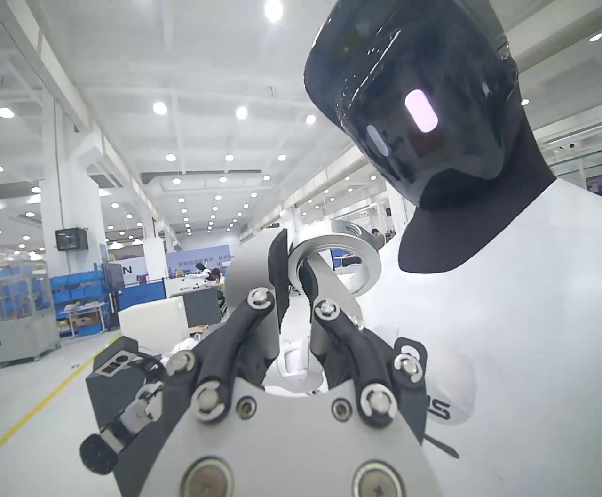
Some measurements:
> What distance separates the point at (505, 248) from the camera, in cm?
16.8
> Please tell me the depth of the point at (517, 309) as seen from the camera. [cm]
14.0
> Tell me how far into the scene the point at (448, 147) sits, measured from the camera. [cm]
19.9
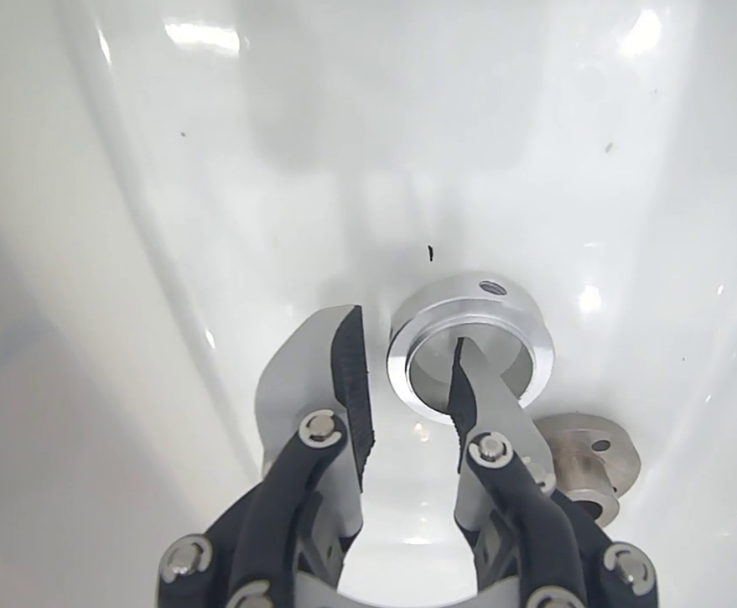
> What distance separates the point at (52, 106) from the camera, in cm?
10.8
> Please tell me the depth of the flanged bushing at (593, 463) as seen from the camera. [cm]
13.2
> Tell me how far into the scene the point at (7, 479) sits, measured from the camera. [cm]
11.8
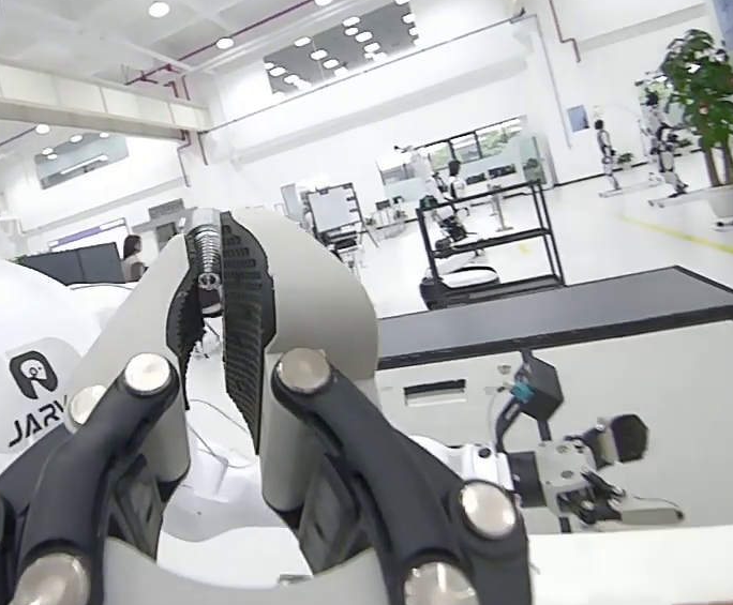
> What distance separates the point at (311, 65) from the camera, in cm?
616.1
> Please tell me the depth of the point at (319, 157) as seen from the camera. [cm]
625.5
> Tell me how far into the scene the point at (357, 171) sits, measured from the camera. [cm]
624.2
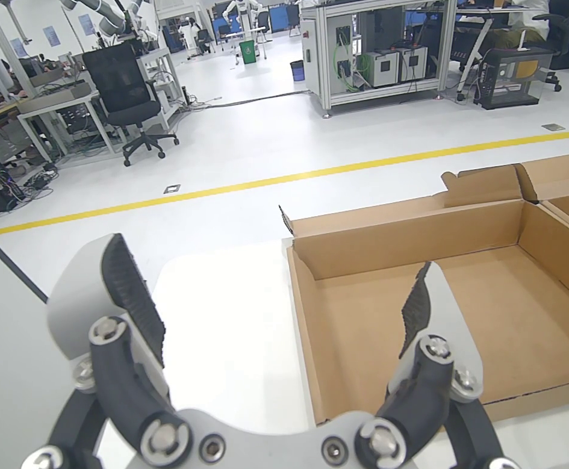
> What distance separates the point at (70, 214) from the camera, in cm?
236.0
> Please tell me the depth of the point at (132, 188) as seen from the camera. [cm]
254.4
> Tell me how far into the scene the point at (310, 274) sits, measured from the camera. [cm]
39.4
